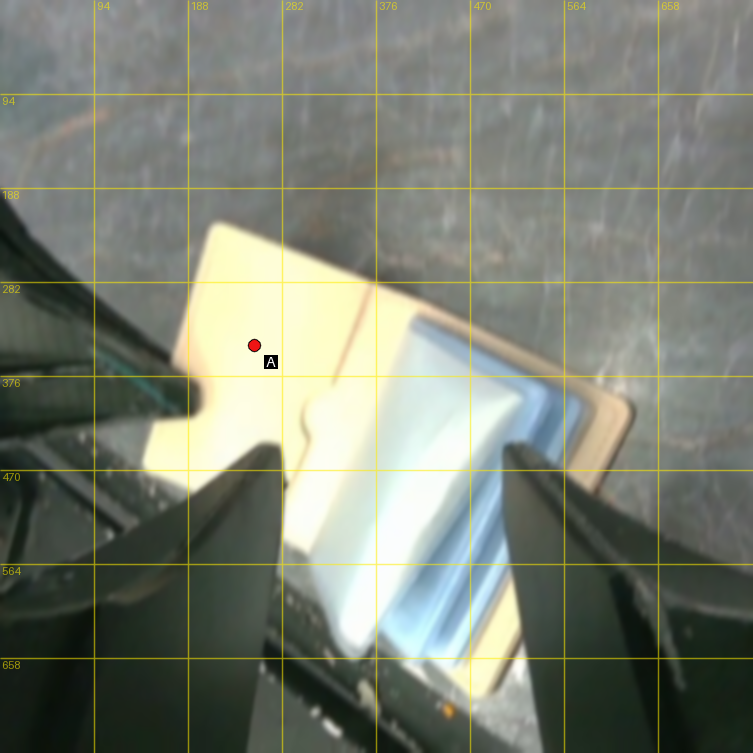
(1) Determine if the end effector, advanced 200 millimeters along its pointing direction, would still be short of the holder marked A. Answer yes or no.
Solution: No.
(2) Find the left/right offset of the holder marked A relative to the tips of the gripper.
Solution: Left by 50 millimeters.
